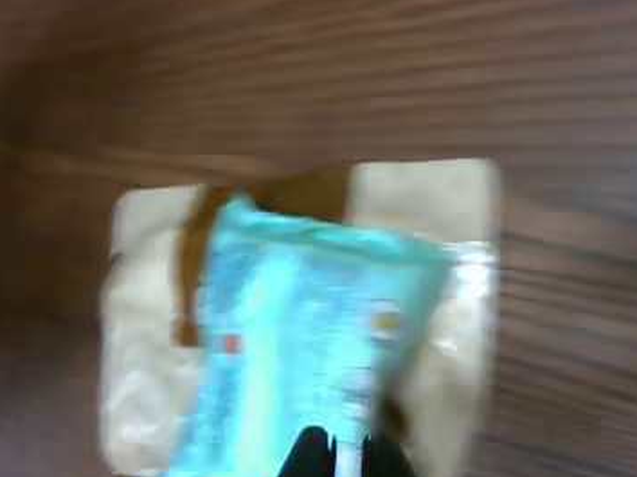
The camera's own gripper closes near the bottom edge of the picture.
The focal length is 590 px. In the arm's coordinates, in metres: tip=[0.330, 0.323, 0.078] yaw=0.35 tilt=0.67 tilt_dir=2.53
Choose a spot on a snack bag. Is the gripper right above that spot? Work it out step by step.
Snack bag: at (321, 292)
Going straight down, the gripper lands at: (486, 392)
Gap right in the image ≈ -0.032 m
Gap up in the image ≈ 0.029 m
Image right, in the arm's axes = (cos(yaw), sin(yaw)) = (cos(0.35), sin(0.35)) = (0.939, 0.343)
Image up, in the arm's axes = (-sin(yaw), cos(yaw)) = (-0.343, 0.939)
Move = gap right · image right + gap up · image up = -0.032 · (0.939, 0.343) + 0.029 · (-0.343, 0.939) = (-0.040, 0.016) m
New position = tip + move = (0.330, 0.323) + (-0.040, 0.016) = (0.290, 0.339) m
Distance to move = √((-0.040)² + 0.016²) = 0.043 m
Lined up (within 0.02 m)? 0.043 ≥ 0.02, so no
